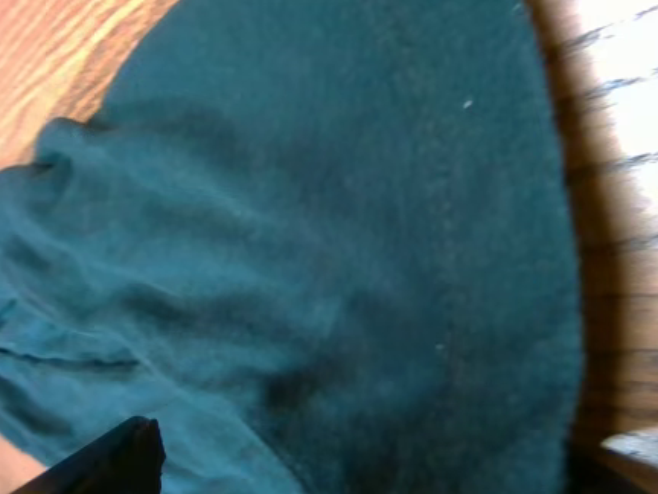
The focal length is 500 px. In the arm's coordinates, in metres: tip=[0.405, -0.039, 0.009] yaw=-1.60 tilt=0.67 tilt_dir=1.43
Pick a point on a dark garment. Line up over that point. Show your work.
Dark garment: pixel (265, 266)
Going straight down, the gripper lands at: (380, 403)
Offset right in the image ~ -0.035 m
Offset up in the image ~ 0.023 m
Image right, in the arm's axes = (cos(yaw), sin(yaw)) = (cos(-1.60), sin(-1.60)) = (-0.029, -1.000)
Image up, in the arm's axes = (-sin(yaw), cos(yaw)) = (1.000, -0.029)
Move = offset right * image right + offset up * image up = -0.035 * (-0.029, -1.000) + 0.023 * (1.000, -0.029) = (0.024, 0.034) m
New position = tip + move = (0.405, -0.039) + (0.024, 0.034) = (0.429, -0.005) m
Distance to move = sqrt(0.024**2 + 0.034**2) = 0.042 m
Lined up to begin with (within 0.02 m)? 0.042 >= 0.02, so no
